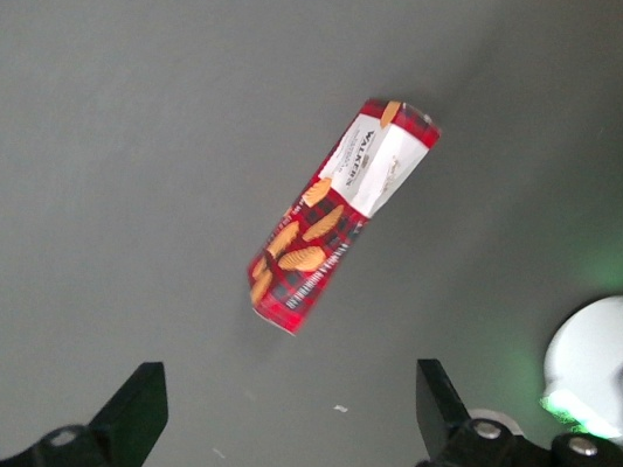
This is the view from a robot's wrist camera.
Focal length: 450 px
Between the surface at (48, 464) and the surface at (583, 167), what's the distance? I need it in mm. Reply in plain English.
Around 543 mm, point to point.
distance from camera to the surface at (37, 62)? I need it in mm. Reply in plain English.
It's about 386 mm away.
Estimate how far from the lens the surface at (48, 464) is. I need it in mm. Reply in plain English.
It's about 98 mm away.
The surface at (64, 100) and the surface at (37, 62): distance? I need it in mm. Reply in plain English.
About 36 mm.
Judge whether the surface at (64, 100) lies more than 870 mm away from the camera. Return a boolean.
false
